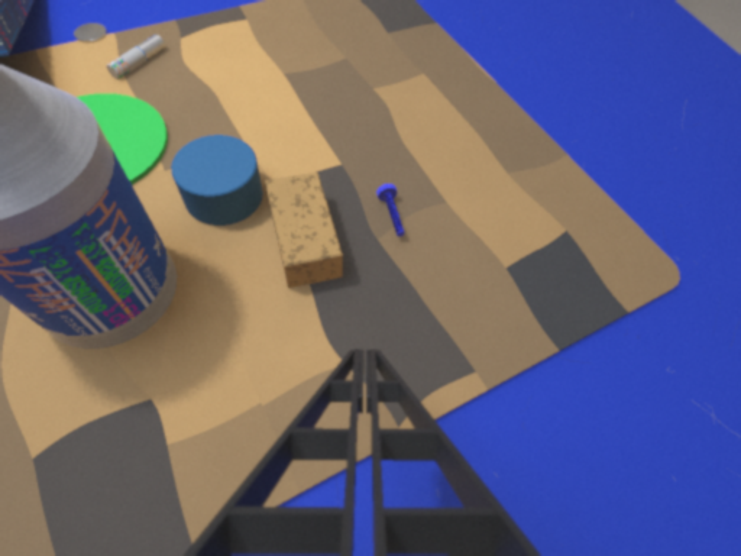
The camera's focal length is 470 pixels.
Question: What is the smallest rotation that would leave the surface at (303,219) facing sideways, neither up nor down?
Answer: about 90°

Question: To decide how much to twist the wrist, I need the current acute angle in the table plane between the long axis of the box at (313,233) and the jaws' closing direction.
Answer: about 74°

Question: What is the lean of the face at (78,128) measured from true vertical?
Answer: about 36°

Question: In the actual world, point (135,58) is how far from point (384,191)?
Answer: about 20 cm

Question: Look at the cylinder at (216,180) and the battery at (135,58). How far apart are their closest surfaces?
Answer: about 11 cm

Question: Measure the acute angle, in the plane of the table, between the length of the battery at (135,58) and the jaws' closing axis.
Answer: about 58°

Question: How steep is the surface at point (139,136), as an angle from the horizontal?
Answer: about 0°

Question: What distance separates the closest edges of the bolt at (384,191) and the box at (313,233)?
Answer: about 3 cm

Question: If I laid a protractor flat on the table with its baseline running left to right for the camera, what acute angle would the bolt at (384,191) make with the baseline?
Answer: about 76°

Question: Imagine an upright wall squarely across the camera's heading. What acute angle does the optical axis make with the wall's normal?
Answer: about 59°

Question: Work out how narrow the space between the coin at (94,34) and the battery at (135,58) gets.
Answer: about 4 cm

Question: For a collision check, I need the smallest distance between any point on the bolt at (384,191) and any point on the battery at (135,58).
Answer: about 20 cm

